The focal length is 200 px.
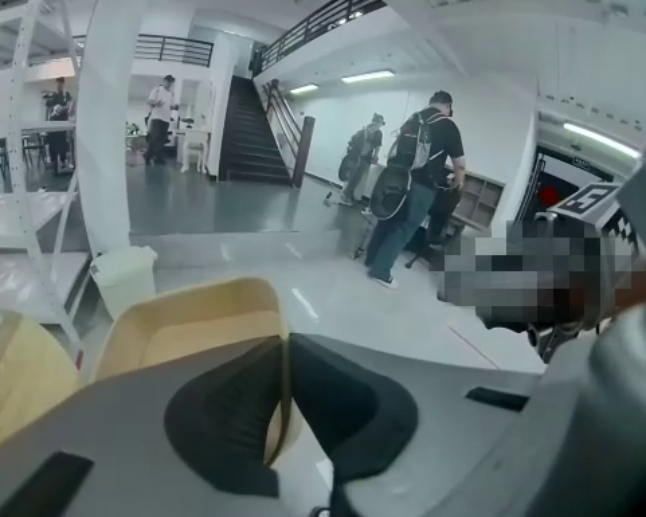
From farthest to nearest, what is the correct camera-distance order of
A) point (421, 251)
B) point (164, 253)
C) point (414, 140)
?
point (421, 251), point (414, 140), point (164, 253)

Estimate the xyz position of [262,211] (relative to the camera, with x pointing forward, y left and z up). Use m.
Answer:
(2.021, 0.633, 0.493)

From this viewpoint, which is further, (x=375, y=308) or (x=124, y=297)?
(x=375, y=308)

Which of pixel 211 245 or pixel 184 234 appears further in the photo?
pixel 211 245

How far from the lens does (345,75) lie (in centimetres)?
333.2

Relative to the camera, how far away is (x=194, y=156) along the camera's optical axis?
9.434 feet

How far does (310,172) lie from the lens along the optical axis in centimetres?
535.3

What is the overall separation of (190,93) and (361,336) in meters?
7.508

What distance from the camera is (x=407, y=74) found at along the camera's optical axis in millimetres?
2665

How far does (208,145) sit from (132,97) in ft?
16.837

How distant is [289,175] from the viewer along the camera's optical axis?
12.016 ft

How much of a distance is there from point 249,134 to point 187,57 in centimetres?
407.0

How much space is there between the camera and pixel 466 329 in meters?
1.681

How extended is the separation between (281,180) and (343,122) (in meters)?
2.229

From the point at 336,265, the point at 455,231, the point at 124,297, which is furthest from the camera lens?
the point at 455,231

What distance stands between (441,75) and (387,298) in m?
3.472

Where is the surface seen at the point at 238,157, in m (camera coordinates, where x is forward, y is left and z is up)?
(3.148, 1.506, 1.818)

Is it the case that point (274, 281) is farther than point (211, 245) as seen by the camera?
Yes

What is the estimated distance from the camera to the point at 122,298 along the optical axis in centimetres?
68.3

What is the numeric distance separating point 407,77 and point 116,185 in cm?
439.1

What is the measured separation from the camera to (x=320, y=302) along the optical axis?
154.0 centimetres

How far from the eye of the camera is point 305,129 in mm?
3071

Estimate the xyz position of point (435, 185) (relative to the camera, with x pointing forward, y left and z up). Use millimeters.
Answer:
(1675, -1037, 622)
